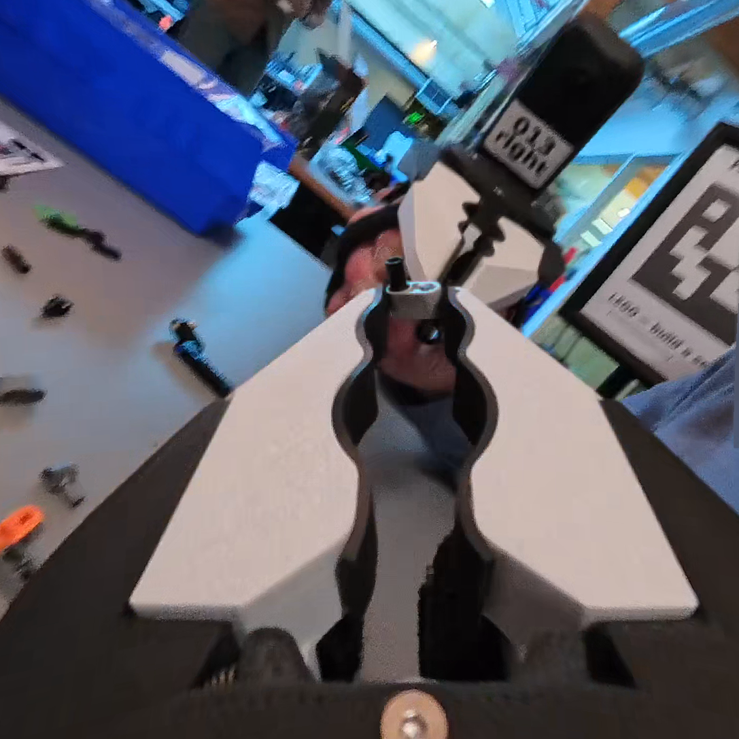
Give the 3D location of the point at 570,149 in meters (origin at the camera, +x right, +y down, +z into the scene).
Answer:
(0.102, -0.111, 0.262)

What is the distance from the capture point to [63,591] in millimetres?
69

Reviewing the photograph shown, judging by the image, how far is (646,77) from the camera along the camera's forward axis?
4.294 metres

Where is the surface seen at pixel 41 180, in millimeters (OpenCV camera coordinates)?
(-217, -128, 384)

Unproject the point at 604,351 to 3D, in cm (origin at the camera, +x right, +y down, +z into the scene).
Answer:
(31.1, -2.6, 69.0)

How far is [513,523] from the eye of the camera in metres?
0.072

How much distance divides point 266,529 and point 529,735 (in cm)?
3.9

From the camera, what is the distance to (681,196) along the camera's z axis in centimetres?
64.9

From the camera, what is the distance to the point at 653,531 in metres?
0.069

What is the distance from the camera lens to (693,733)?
48 millimetres

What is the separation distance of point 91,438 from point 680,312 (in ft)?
2.123

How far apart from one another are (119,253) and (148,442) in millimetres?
169

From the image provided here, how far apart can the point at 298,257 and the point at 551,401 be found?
1.976 ft

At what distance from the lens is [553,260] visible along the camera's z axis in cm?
23.9

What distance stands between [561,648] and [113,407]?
0.771 feet

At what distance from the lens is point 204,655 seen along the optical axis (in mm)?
62

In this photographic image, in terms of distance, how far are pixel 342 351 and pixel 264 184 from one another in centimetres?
46.3

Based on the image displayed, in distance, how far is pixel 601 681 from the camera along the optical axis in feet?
0.198
